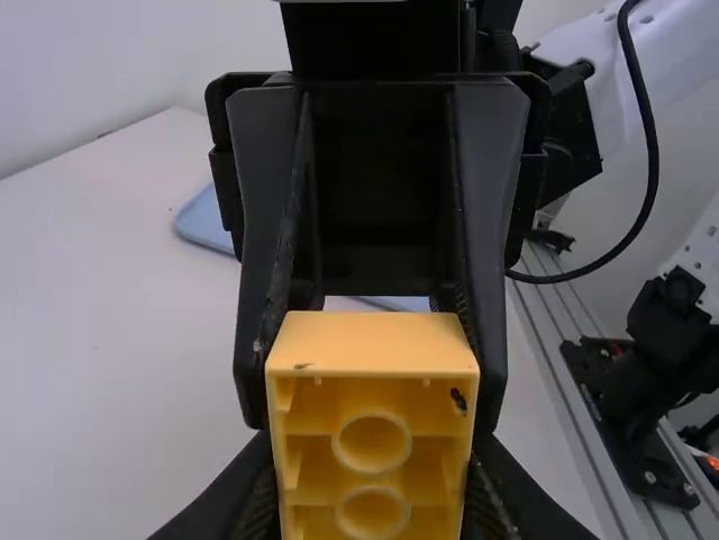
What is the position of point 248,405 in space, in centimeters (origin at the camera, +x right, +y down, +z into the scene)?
(-1.9, 2.1, 6.9)

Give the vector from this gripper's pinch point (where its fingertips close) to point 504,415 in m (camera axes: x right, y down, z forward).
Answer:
(0.142, 0.114, 0.366)

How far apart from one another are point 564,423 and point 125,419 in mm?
431

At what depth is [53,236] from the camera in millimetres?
434

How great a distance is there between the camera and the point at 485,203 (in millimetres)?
85

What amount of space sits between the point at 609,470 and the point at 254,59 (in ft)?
2.726

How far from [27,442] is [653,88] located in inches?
16.80

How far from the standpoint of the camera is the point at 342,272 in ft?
0.471

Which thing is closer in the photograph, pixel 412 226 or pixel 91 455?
pixel 412 226

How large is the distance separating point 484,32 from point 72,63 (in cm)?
58.0

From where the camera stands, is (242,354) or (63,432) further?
(63,432)

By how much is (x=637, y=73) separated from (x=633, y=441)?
0.396 meters

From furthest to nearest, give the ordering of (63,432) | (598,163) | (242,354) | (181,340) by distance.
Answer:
(181,340)
(63,432)
(598,163)
(242,354)

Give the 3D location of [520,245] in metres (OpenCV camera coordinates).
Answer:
(0.053, -0.010, 0.152)

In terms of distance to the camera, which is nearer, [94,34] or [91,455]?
[91,455]

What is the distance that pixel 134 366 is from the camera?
0.348 meters

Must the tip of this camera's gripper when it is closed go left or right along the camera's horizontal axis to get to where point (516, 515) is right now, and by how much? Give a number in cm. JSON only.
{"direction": "right", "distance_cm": 1.8}

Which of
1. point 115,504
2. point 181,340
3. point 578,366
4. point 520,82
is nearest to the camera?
point 520,82

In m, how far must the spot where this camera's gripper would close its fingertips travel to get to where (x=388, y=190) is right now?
0.069

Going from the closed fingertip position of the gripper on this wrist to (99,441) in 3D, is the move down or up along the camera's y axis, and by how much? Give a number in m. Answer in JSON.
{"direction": "down", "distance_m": 0.078}

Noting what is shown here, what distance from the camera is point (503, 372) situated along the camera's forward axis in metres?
0.068

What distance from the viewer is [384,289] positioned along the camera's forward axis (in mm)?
147

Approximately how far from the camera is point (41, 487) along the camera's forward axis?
258mm

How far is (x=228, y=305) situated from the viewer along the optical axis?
17.53 inches

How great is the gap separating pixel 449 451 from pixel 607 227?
0.993 meters

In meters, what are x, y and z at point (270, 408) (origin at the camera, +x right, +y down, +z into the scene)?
(-0.015, 0.020, 0.066)

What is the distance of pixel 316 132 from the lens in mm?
120
